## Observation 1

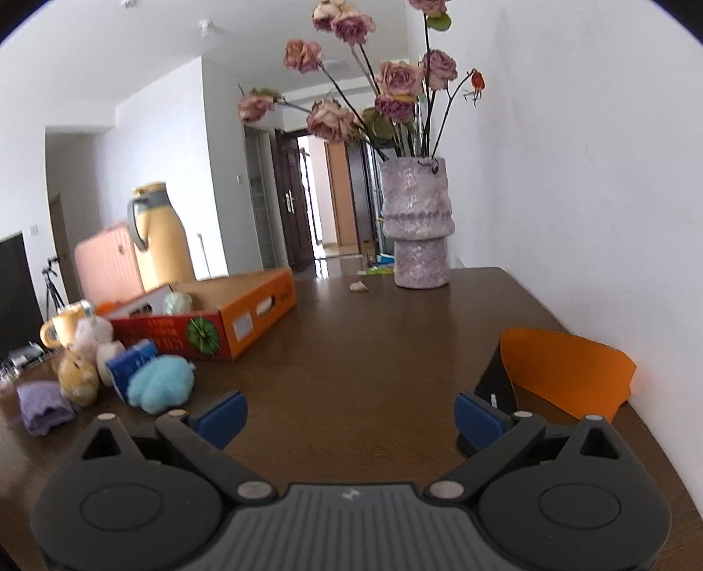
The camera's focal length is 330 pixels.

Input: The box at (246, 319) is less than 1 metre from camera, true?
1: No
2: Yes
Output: 2
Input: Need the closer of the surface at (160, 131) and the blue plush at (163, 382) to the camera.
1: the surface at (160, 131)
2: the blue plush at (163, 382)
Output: 2
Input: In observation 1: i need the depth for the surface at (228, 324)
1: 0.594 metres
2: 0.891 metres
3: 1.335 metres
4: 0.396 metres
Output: 4
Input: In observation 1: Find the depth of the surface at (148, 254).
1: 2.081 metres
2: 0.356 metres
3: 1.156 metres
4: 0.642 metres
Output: 4
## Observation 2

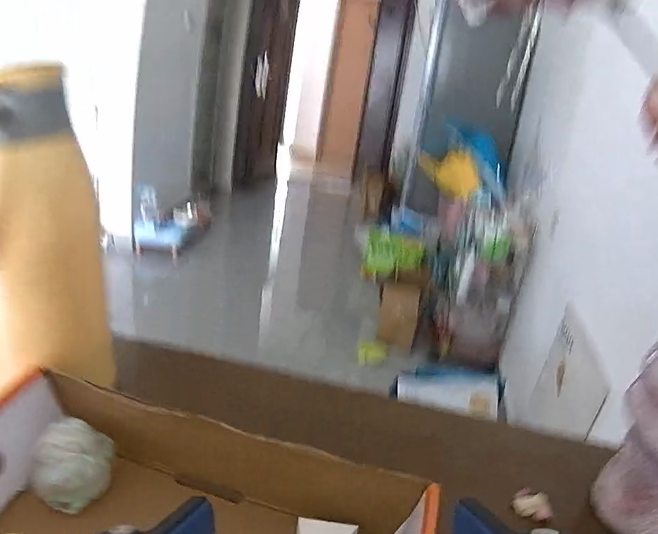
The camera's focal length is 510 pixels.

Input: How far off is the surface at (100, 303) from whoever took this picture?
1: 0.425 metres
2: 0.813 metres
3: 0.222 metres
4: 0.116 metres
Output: 1
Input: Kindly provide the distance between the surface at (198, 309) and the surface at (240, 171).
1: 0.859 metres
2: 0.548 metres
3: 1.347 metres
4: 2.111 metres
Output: 4
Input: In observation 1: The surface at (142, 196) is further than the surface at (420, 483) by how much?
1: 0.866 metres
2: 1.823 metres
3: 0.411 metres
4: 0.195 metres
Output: 3
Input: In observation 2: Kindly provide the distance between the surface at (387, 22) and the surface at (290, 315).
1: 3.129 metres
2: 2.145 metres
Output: 1
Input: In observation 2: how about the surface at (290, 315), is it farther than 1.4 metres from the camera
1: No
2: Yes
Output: 2
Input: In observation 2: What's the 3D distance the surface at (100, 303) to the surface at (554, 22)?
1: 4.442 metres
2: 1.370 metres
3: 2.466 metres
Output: 3
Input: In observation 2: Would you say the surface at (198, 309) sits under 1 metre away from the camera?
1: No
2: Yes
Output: 1
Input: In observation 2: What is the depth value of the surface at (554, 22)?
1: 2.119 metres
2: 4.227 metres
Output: 1
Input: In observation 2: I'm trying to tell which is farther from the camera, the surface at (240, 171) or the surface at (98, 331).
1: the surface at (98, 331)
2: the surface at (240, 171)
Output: 2
